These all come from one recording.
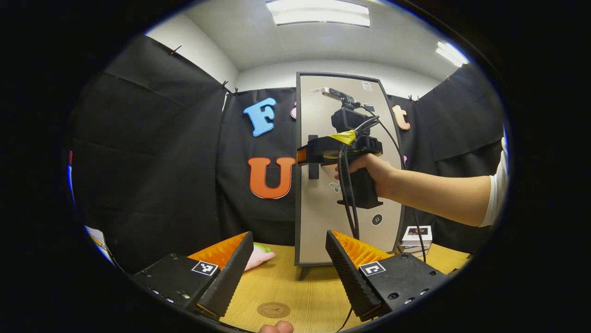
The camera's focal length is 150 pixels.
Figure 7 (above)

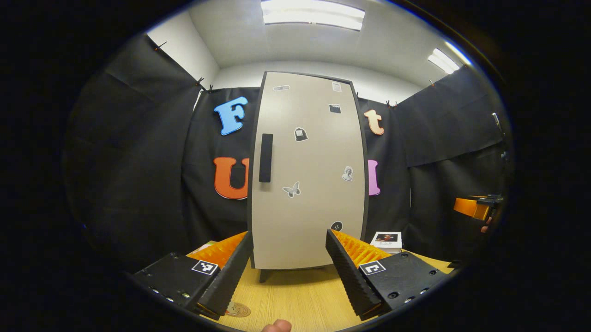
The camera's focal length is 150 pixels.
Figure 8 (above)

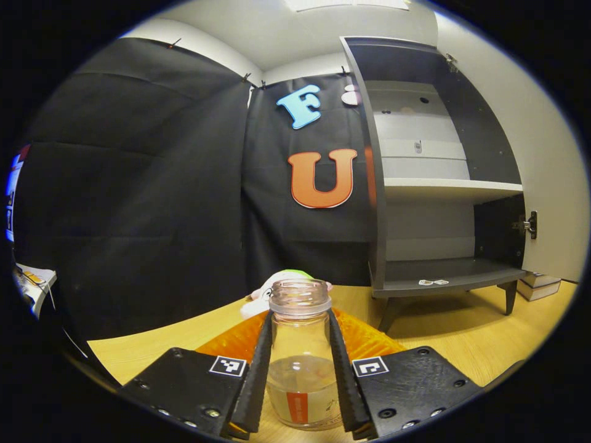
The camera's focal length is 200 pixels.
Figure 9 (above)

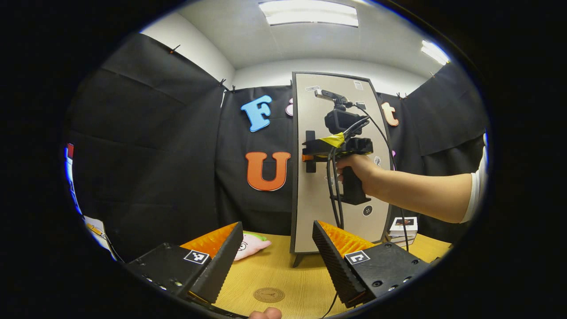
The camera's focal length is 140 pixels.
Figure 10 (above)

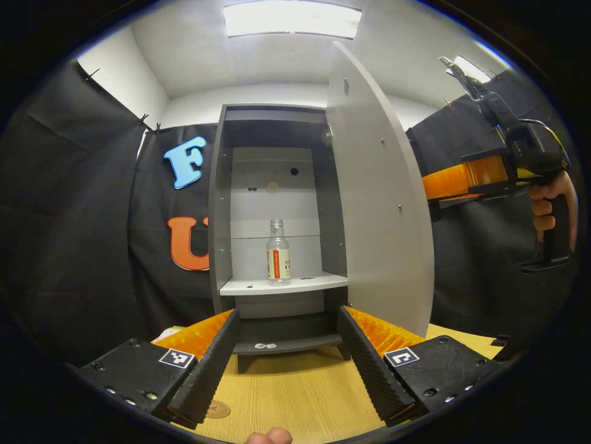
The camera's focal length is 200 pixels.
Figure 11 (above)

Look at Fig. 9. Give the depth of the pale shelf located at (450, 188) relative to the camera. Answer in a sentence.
The pale shelf located at (450, 188) is at a depth of 9.8 in.

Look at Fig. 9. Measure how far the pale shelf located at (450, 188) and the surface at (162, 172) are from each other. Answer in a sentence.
The direct distance between the pale shelf located at (450, 188) and the surface at (162, 172) works out to 34.8 in.

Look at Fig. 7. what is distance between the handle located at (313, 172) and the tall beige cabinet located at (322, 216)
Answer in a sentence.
Measured in 3D, the distance from the handle located at (313, 172) to the tall beige cabinet located at (322, 216) is 6.1 in.

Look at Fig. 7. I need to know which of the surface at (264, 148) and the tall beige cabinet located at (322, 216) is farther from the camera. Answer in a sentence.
Between the surface at (264, 148) and the tall beige cabinet located at (322, 216), the one lying at greater depth is the surface at (264, 148).

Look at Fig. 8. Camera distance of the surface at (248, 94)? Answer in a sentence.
Along the camera's viewing axis, the surface at (248, 94) is 41.3 in out.

